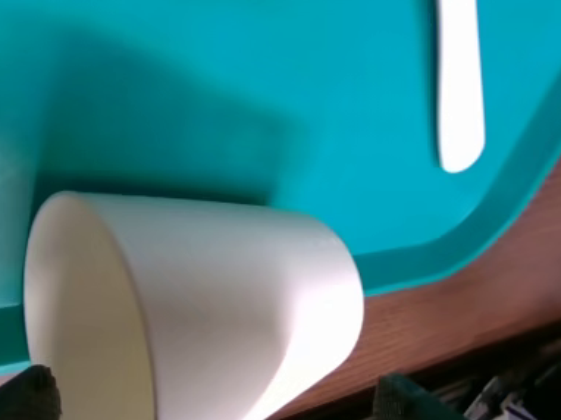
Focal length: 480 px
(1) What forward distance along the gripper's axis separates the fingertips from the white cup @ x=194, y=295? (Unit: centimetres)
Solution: 0.7cm
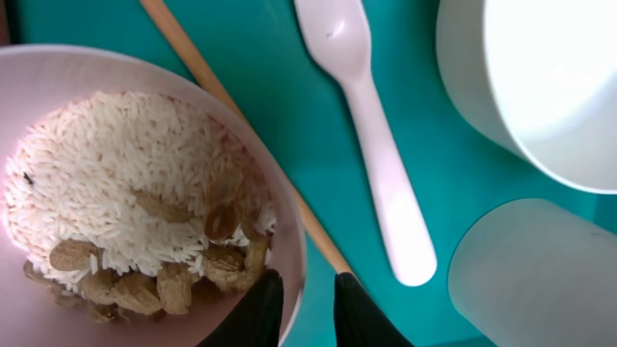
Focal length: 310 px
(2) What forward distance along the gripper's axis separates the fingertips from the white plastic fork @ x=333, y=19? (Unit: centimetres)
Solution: 6.7cm
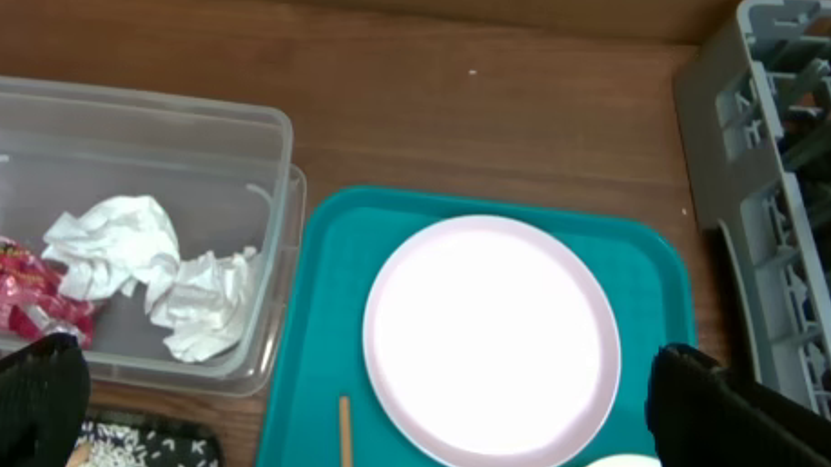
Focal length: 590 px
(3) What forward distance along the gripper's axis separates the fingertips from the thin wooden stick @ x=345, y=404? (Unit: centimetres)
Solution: 23.1cm
